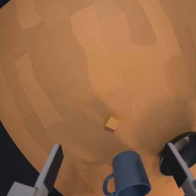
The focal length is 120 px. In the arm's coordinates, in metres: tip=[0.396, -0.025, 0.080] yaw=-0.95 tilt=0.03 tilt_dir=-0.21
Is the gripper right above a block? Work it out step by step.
Block: pixel (112, 121)
Going straight down, the gripper lands at: (108, 104)
Offset right in the image: about 0.007 m
Offset up in the image: about -0.023 m
Image right, in the arm's axes = (cos(yaw), sin(yaw)) = (cos(-0.95), sin(-0.95)) = (0.582, -0.813)
Image up, in the arm's axes = (-sin(yaw), cos(yaw)) = (0.813, 0.582)
Move = offset right * image right + offset up * image up = 0.007 * (0.582, -0.813) + (-0.023) * (0.813, 0.582) = (-0.015, -0.019) m
Target = tip + move = (0.396, -0.025) + (-0.015, -0.019) = (0.381, -0.044) m
Length of the move = sqrt((-0.015)^2 + (-0.019)^2) = 0.024 m
Lined up (within 0.02 m)? 0.024 >= 0.02, so no
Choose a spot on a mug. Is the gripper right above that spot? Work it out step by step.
Mug: pixel (128, 176)
Going straight down, the gripper lands at: (108, 104)
Offset right in the image: about 0.034 m
Offset up in the image: about -0.110 m
Image right, in the arm's axes = (cos(yaw), sin(yaw)) = (cos(-0.95), sin(-0.95)) = (0.582, -0.813)
Image up, in the arm's axes = (-sin(yaw), cos(yaw)) = (0.813, 0.582)
Move = offset right * image right + offset up * image up = 0.034 * (0.582, -0.813) + (-0.110) * (0.813, 0.582) = (-0.070, -0.092) m
Target = tip + move = (0.396, -0.025) + (-0.070, -0.092) = (0.326, -0.117) m
Length of the move = sqrt((-0.070)^2 + (-0.092)^2) = 0.116 m
Lined up (within 0.02 m)? 0.116 >= 0.02, so no
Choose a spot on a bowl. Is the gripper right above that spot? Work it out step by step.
Bowl: pixel (186, 149)
Going straight down, the gripper lands at: (108, 104)
Offset right in the image: about 0.208 m
Offset up in the image: about -0.128 m
Image right, in the arm's axes = (cos(yaw), sin(yaw)) = (cos(-0.95), sin(-0.95)) = (0.582, -0.813)
Image up, in the arm's axes = (-sin(yaw), cos(yaw)) = (0.813, 0.582)
Move = offset right * image right + offset up * image up = 0.208 * (0.582, -0.813) + (-0.128) * (0.813, 0.582) = (0.017, -0.244) m
Target = tip + move = (0.396, -0.025) + (0.017, -0.244) = (0.413, -0.269) m
Length of the move = sqrt(0.017^2 + (-0.244)^2) = 0.245 m
Lined up (within 0.02 m)? 0.245 >= 0.02, so no
